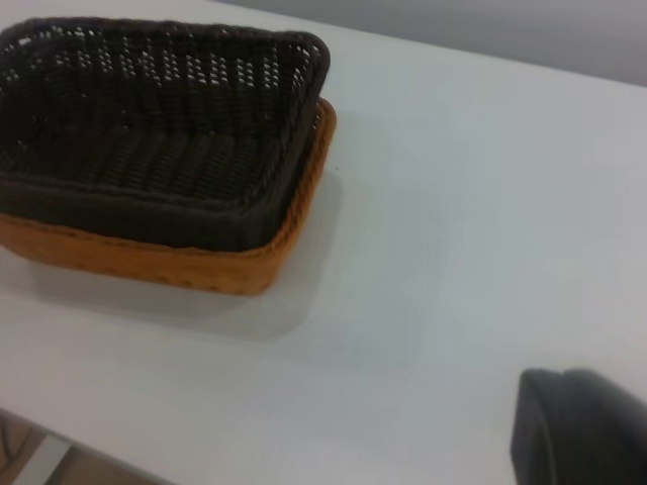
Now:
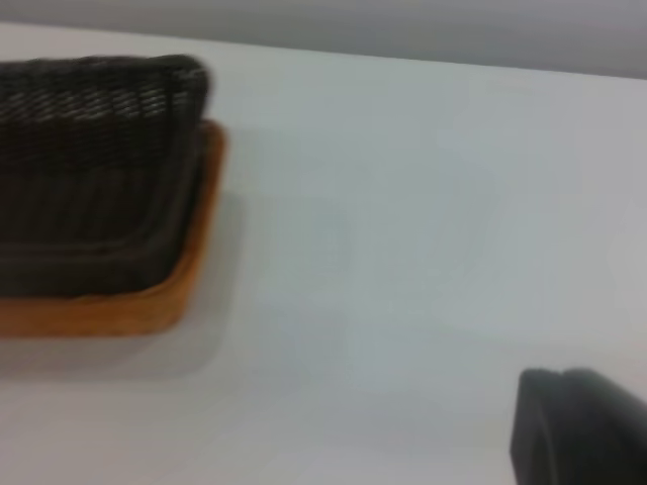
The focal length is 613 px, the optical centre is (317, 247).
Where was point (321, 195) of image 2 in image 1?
[418, 184]
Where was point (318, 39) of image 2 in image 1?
[431, 31]
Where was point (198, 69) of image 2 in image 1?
[319, 47]
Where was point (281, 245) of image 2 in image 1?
[373, 228]
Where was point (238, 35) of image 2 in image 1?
[351, 21]
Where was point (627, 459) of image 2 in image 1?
on the gripper
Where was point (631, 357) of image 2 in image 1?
out of view
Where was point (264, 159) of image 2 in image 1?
[365, 143]
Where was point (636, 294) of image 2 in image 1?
out of view
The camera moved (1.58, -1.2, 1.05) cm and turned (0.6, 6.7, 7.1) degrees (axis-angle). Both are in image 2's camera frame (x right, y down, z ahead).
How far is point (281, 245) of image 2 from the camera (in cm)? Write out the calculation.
Match in image 1: (373, 228)
Lens distortion: small
With the camera's turn undone = (373, 228) rotated by (-0.6, -6.7, -7.1) degrees = (299, 232)
Disparity in x = 299 - 281 = 18 px
Pixels from centre = 299 - 317 = -18 px
Depth = (focal length × move right - pixels from centre × move ahead) / disparity = (613 × 1.58 - (-18) × 1.05) / 18 = (968.54 - (-18.9)) / 18 = 987.44 / 18 = 54.9 cm
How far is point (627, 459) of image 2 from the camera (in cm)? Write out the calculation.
Match in image 1: it moves with the camera, so can't triangulate
Depth ≈ 9.4 cm
